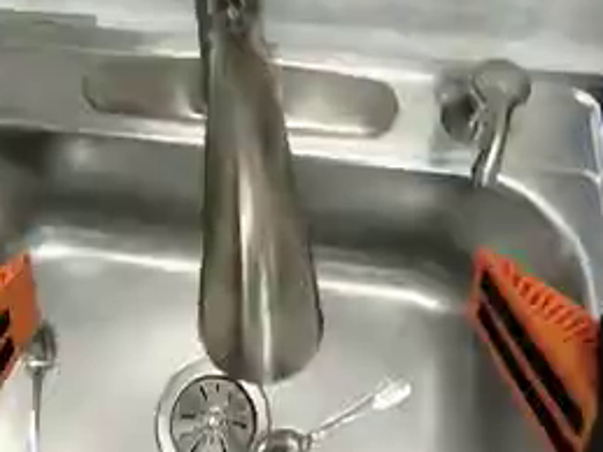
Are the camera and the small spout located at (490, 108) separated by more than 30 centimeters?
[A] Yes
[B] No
A
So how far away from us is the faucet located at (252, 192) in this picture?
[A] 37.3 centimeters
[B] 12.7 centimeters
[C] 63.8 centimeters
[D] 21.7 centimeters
D
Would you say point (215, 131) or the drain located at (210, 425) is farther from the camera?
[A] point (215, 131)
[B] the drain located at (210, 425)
B
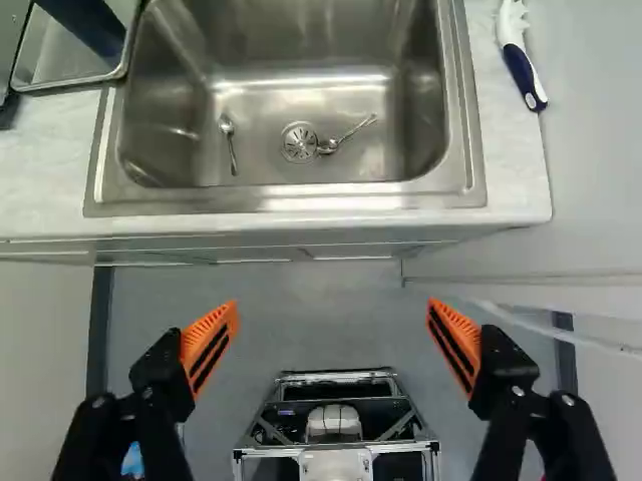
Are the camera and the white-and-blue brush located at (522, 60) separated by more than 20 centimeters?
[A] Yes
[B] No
A
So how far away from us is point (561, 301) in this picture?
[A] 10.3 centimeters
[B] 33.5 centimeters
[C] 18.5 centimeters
B
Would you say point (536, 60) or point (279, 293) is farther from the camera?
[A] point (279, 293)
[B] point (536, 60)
A
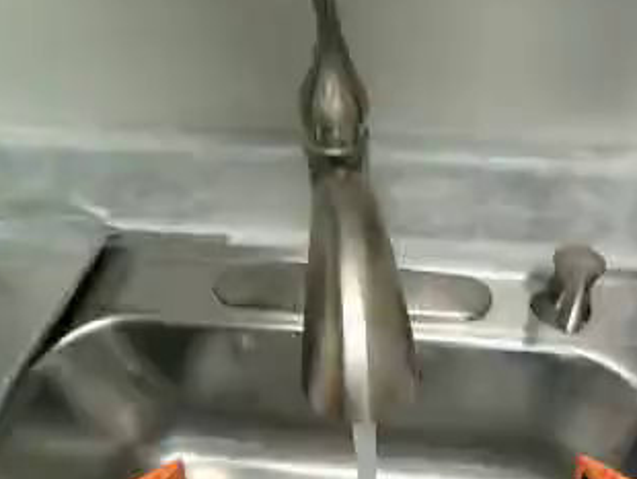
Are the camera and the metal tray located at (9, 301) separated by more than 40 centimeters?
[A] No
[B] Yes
B
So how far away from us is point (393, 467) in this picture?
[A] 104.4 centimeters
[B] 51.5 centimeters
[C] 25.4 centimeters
B
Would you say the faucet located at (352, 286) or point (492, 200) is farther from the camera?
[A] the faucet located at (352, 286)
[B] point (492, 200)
B
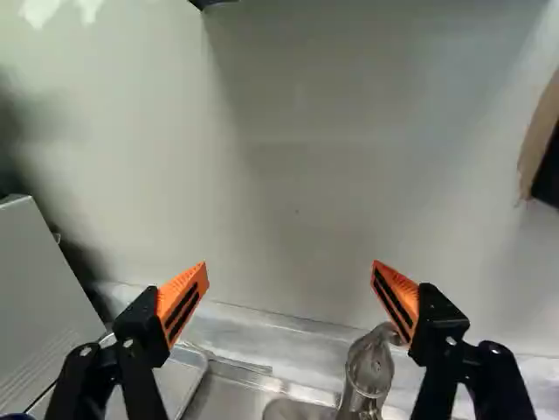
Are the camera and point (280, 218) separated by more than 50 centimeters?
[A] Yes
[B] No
B
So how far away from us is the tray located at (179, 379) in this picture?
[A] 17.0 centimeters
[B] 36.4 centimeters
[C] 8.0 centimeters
B
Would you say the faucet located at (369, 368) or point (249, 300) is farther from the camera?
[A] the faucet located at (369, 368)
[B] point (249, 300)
B
